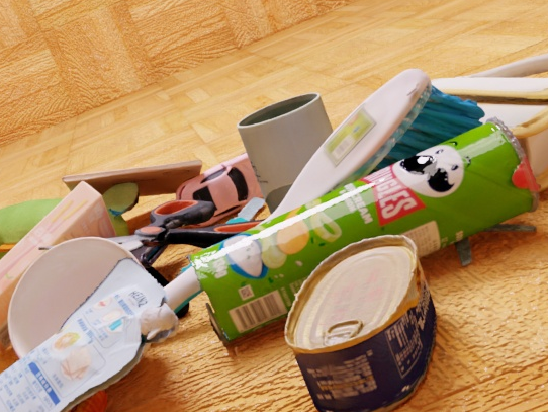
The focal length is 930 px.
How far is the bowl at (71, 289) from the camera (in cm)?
69.7
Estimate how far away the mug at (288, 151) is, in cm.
87.6
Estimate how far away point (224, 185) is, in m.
0.971
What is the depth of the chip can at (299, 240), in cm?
64.7
